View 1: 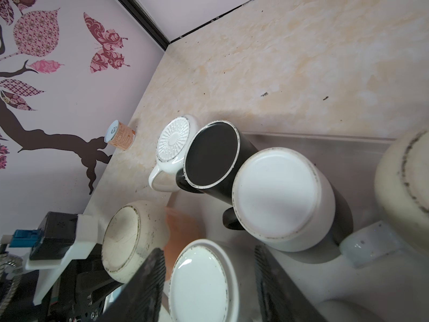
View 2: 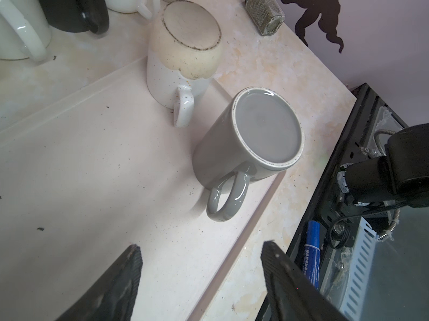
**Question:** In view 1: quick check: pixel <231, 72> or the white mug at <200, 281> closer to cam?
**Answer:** the white mug at <200, 281>

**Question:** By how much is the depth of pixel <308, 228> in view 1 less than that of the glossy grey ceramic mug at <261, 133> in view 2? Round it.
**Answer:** 0.04 m

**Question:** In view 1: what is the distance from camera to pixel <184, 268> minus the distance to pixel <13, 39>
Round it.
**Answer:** about -0.28 m

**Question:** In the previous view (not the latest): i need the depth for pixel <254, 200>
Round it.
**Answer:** about 0.15 m

